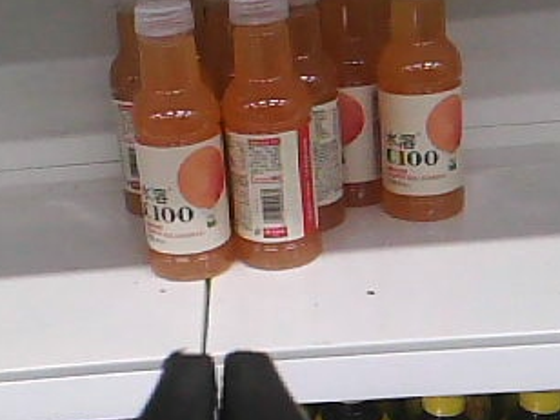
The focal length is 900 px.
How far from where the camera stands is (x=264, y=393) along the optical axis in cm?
10.3

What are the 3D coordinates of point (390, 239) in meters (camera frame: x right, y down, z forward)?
(0.083, 0.022, 0.692)

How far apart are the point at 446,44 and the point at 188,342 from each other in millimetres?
301

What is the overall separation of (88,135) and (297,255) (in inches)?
11.62

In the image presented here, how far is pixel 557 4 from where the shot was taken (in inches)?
32.43

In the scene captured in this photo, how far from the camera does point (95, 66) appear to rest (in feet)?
2.712

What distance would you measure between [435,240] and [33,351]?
0.303 m

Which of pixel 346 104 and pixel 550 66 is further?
pixel 550 66

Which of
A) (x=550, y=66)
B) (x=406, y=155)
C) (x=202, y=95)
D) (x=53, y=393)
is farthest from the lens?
(x=550, y=66)

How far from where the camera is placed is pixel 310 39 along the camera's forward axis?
65.6cm

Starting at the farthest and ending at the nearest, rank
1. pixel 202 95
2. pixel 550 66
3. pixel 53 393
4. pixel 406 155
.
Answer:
pixel 550 66 > pixel 406 155 > pixel 202 95 > pixel 53 393

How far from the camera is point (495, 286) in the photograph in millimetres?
613

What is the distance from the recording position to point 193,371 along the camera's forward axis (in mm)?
109

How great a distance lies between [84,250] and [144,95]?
0.161 m

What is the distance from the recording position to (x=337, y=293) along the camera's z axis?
2.027 feet

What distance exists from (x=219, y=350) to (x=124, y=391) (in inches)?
2.52

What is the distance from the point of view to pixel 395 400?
0.710 metres

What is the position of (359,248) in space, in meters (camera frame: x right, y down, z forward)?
(0.059, 0.029, 0.679)

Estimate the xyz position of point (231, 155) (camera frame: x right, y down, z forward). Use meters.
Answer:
(-0.034, -0.038, 0.632)

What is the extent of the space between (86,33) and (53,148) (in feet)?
0.382

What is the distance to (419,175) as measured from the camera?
0.701 m

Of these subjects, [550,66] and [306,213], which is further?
[550,66]

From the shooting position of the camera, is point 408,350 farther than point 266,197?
No
